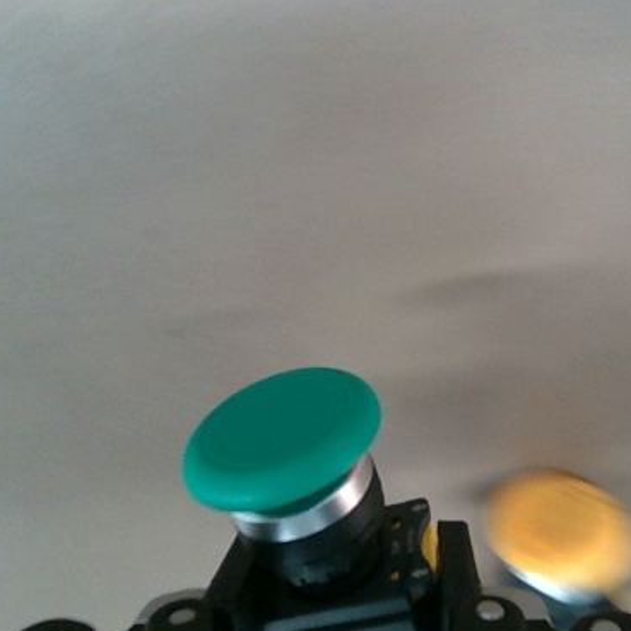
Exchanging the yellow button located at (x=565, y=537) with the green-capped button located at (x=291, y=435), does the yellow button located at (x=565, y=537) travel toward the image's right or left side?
left

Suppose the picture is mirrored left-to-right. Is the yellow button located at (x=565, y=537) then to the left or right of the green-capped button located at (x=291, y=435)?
left

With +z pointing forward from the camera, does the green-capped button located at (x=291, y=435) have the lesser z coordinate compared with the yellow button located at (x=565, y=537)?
yes

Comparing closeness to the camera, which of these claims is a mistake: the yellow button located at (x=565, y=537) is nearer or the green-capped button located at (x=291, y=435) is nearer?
the yellow button is nearer

